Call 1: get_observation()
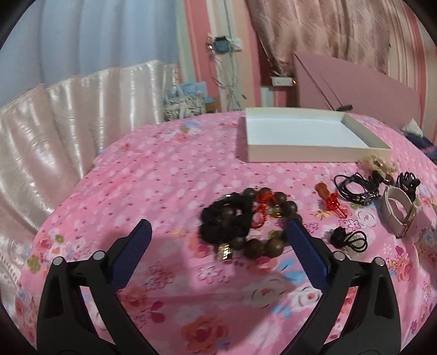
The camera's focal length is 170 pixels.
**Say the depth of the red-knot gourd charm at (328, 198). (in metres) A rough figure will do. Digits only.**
0.18

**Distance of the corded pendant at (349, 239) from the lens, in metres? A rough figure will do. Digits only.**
0.13

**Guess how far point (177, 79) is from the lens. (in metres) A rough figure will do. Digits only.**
1.01

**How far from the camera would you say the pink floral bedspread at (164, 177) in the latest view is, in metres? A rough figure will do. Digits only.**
0.26

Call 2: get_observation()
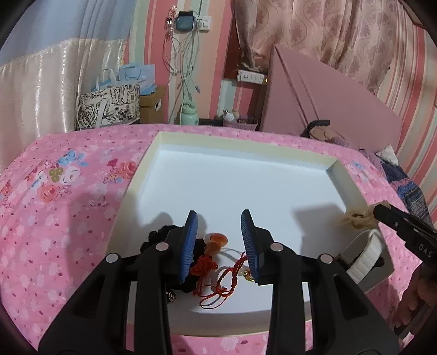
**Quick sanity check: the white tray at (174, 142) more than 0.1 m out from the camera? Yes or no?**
Yes.

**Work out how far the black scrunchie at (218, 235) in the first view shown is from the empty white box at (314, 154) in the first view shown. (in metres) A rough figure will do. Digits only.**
0.21

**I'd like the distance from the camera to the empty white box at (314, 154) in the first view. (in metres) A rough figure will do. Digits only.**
0.25

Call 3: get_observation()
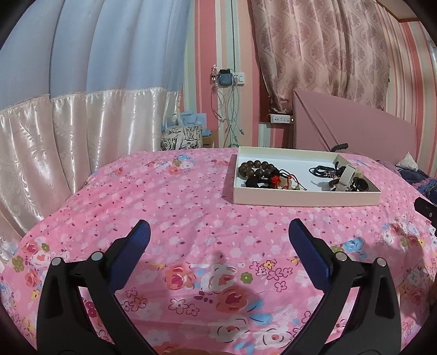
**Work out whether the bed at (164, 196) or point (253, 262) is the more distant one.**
bed at (164, 196)

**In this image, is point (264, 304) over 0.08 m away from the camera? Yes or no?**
Yes.

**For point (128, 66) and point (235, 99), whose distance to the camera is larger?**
point (235, 99)

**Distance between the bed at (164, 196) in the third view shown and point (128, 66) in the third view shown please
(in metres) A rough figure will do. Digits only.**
0.49

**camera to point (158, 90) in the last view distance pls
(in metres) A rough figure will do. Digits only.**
0.57

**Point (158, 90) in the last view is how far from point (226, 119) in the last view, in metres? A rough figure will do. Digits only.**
0.63

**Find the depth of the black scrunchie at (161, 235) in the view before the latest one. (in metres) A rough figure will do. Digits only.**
0.13

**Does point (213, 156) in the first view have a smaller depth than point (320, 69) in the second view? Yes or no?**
Yes.

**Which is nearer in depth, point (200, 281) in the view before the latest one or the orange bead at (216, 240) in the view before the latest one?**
point (200, 281) in the view before the latest one

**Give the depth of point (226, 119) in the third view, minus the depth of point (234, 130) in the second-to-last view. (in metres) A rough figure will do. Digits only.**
0.81

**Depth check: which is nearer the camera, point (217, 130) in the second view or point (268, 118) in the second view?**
point (217, 130) in the second view

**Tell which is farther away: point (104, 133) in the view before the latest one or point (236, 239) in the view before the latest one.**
point (104, 133) in the view before the latest one

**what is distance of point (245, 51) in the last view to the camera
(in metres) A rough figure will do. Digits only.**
0.92

